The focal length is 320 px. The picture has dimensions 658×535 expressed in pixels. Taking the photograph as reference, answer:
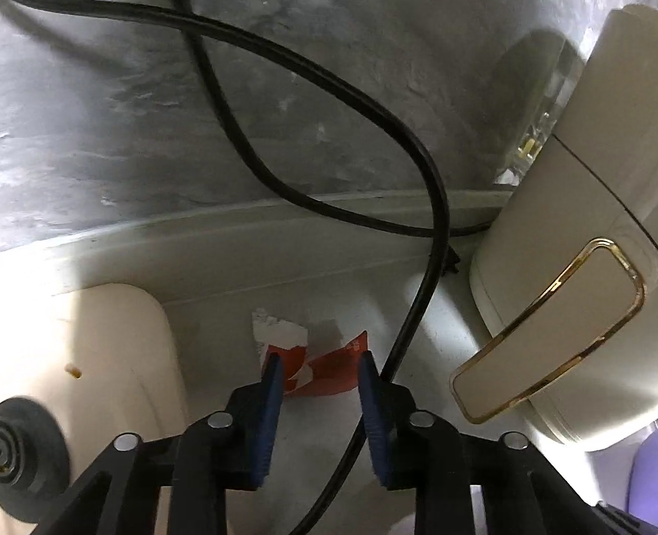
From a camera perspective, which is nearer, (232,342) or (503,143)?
(232,342)

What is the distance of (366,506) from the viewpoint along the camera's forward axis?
11.6 cm

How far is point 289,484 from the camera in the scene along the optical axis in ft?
0.38

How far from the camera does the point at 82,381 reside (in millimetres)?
97

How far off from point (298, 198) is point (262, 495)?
0.466 ft

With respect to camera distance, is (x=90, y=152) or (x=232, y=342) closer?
(x=90, y=152)

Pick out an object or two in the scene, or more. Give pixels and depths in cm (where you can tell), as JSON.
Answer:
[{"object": "gold-rimmed handle", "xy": [556, 328], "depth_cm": 10.0}, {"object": "grey marbled wall", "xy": [165, 107], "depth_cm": 10.2}, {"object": "black power cable", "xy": [402, 343]}, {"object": "white counter", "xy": [309, 446], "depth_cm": 13.1}]

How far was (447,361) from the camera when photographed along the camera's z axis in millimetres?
185

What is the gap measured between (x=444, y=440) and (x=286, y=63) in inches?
4.23

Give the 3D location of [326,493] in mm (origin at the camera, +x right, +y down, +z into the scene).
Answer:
(0, 90, 103)

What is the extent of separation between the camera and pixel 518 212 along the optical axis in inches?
7.10

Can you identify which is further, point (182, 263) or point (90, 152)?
point (182, 263)

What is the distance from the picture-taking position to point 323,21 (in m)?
0.10

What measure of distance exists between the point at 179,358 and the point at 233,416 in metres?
0.08

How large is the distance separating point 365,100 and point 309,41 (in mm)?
57

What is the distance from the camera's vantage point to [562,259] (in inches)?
5.66

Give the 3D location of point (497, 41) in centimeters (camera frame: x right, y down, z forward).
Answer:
(10.1, -13.6, 13.3)

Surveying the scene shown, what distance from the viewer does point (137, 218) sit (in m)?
0.13
